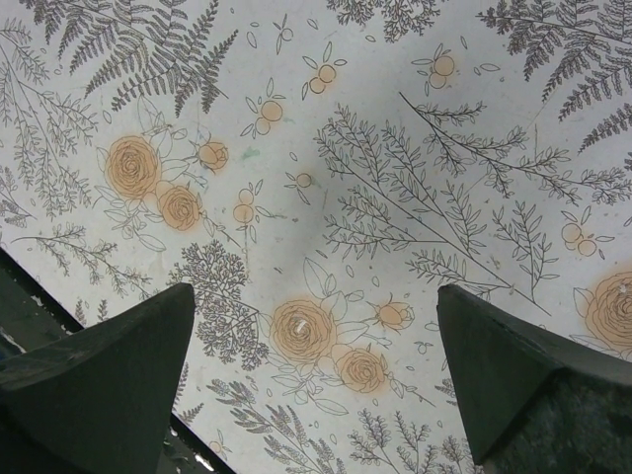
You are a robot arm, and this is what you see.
<question>Who's farther from the camera here, the surface at <542, 237> or the surface at <191, 44>? Reply in plain English.</question>
<answer>Of the pair the surface at <542, 237> and the surface at <191, 44>, the one farther out is the surface at <191, 44>.</answer>
<question>What's the depth of the surface at <18, 88> in this frame? A rough figure will do. Reply in plain English.</question>
<answer>From the viewpoint of this photo, the surface at <18, 88> is 285 mm away.</answer>
<question>Let me know whether the surface at <181, 32> is farther from the camera than 200 mm.</question>
<answer>yes</answer>
<question>From where this photo was taken, how far away is the surface at <318, 134>? A rough figure will do. Reply in plain English.</question>
<answer>Relative to the camera, the surface at <318, 134> sits at a depth of 239 mm.</answer>
<question>Estimate how far from the lens the surface at <362, 132> is. A rough figure will do. Reply in plain English.</question>
<answer>The camera sees the surface at <362, 132> at a depth of 232 mm.</answer>
